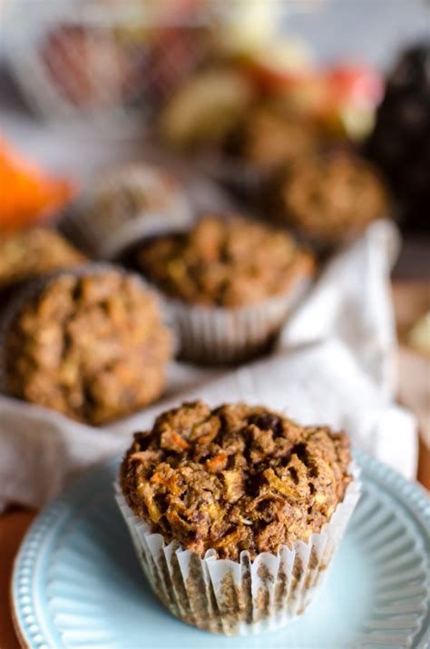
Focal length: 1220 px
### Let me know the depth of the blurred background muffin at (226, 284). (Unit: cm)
50.2

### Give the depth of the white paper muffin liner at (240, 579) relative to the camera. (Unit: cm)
34.8

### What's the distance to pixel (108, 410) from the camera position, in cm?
44.9

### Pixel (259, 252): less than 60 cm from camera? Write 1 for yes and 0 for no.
1

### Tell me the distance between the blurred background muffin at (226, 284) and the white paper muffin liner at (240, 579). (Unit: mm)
178

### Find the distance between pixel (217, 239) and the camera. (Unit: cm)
52.3

